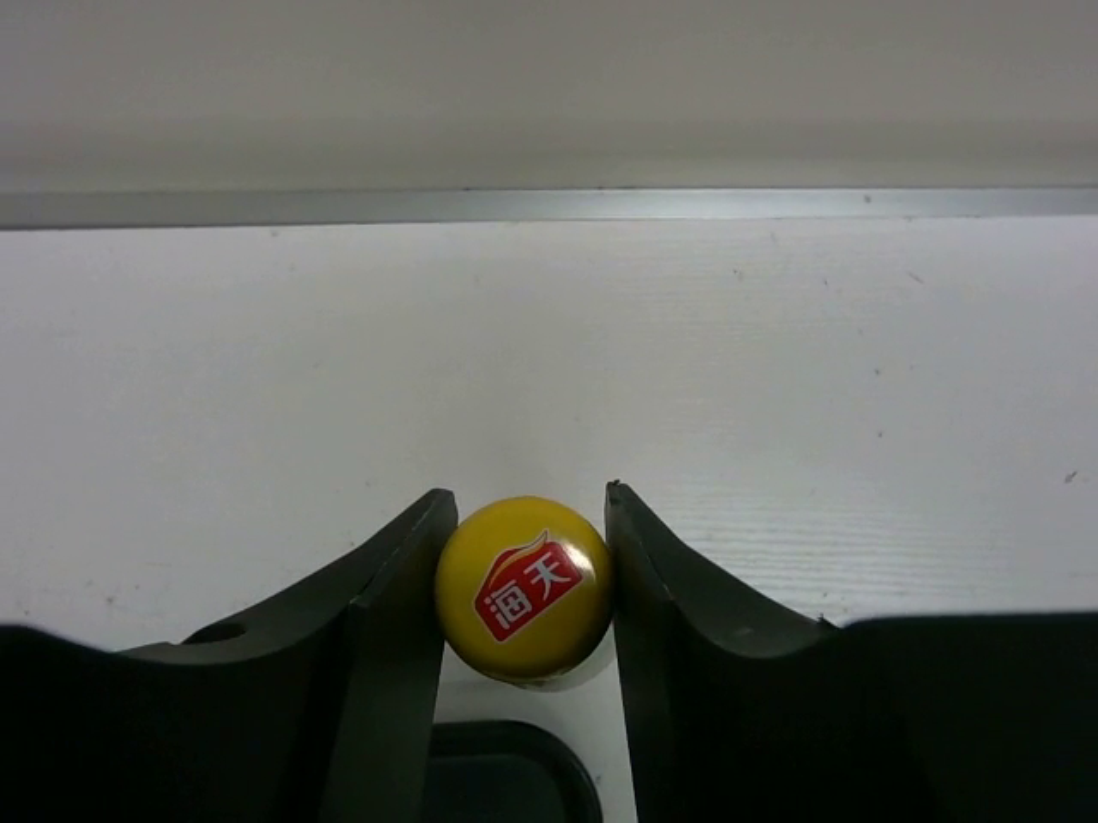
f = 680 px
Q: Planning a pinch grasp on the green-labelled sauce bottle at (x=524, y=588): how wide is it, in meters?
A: ~0.03 meters
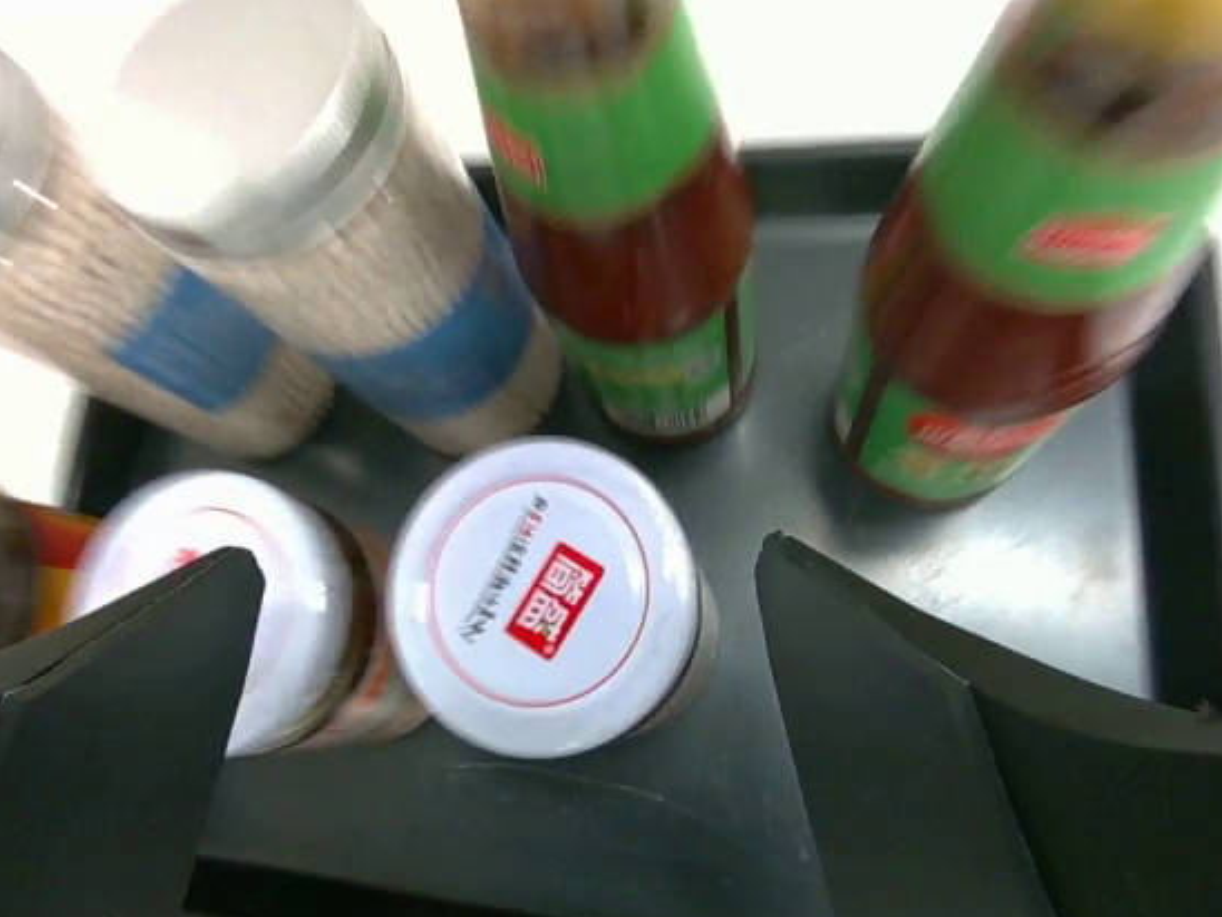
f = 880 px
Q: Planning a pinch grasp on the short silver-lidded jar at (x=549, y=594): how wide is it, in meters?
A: ~0.06 meters
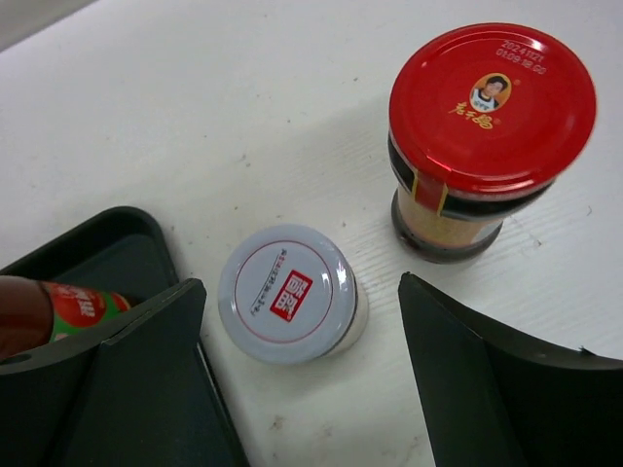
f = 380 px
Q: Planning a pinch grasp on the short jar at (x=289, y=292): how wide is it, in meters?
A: ~0.06 meters
